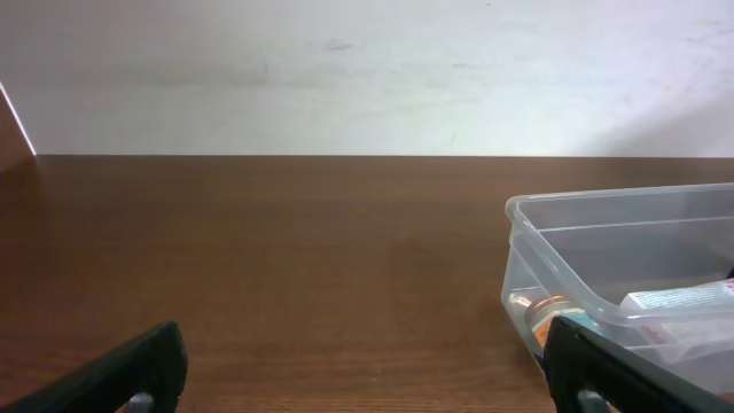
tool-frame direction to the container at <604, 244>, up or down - Down.
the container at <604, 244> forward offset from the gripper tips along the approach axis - 0.214 m.
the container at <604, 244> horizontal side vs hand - Right.
